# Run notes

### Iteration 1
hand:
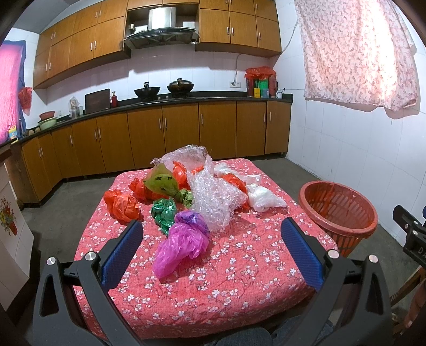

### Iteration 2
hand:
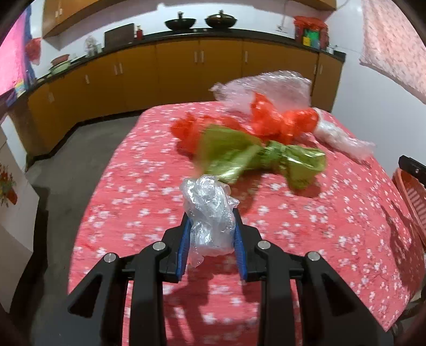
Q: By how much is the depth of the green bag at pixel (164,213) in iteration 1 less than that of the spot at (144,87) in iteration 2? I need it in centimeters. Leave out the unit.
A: 100.6
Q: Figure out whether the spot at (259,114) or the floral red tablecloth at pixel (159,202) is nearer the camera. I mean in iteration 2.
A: floral red tablecloth at pixel (159,202)
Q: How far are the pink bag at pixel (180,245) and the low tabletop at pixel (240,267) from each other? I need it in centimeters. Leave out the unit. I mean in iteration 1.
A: 10.5
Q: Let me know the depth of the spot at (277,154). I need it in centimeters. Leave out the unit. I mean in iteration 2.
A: 20.2
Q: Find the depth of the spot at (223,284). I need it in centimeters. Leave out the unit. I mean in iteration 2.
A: 11.8
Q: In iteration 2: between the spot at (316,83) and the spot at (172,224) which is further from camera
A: spot at (316,83)
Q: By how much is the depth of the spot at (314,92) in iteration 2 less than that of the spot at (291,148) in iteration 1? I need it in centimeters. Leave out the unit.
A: 59.6
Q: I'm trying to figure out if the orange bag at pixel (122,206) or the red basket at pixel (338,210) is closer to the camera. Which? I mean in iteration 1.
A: orange bag
